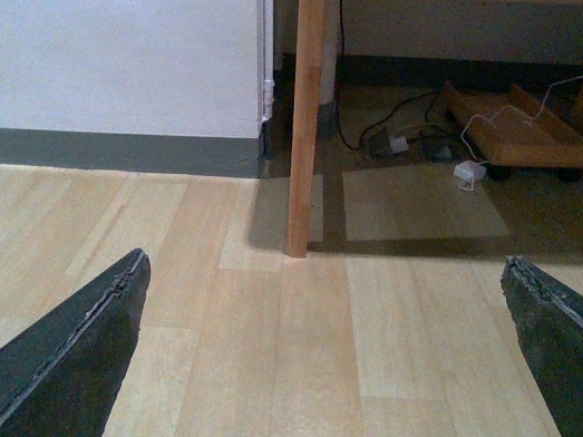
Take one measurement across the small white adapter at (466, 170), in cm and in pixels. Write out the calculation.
Actual span: about 7.0 cm
Edges: (457, 166), (483, 178)
Span in the image = sqrt((483 - 457)^2 + (178 - 166)^2) = 29 px
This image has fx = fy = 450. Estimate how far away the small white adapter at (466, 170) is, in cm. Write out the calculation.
Distance from the camera = focal length * actual span / span in the image = 450 * 7.0 / 29 = 108.6 cm
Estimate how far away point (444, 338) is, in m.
0.711
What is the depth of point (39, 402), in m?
0.064
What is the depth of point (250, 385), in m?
0.639
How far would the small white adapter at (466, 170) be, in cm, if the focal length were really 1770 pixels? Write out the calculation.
Distance from the camera = focal length * actual span / span in the image = 1770 * 7.0 / 29 = 427.2 cm
